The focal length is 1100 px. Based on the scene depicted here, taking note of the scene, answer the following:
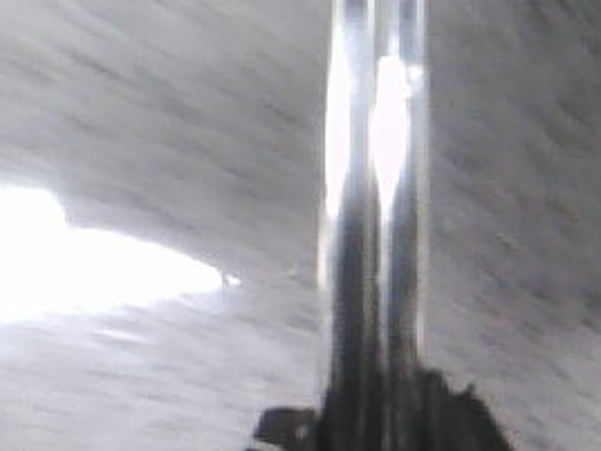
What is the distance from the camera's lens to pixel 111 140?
0.173 m

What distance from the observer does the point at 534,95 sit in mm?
169

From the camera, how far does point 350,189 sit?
17.3 cm

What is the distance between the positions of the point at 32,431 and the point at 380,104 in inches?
3.09

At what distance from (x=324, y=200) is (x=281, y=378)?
1.21 inches

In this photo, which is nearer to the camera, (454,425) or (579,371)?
(454,425)

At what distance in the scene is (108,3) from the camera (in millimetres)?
168

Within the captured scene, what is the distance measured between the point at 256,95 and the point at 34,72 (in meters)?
0.034

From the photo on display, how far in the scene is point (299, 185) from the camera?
0.571 ft

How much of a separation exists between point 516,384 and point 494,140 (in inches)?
1.63

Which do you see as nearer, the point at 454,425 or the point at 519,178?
the point at 454,425

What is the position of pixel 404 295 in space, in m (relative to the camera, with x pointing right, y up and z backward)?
(0.017, -0.011, -0.177)

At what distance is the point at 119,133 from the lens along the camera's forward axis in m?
0.173

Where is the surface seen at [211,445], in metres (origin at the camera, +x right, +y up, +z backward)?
(-0.015, -0.036, -0.186)

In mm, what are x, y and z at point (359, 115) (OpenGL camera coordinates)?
(9, 17, -170)

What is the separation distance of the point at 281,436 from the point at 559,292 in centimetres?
8.5

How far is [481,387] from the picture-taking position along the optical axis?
7.16 inches

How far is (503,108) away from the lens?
0.558 ft

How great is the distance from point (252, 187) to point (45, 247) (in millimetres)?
34

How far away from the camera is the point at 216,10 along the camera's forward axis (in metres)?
0.167
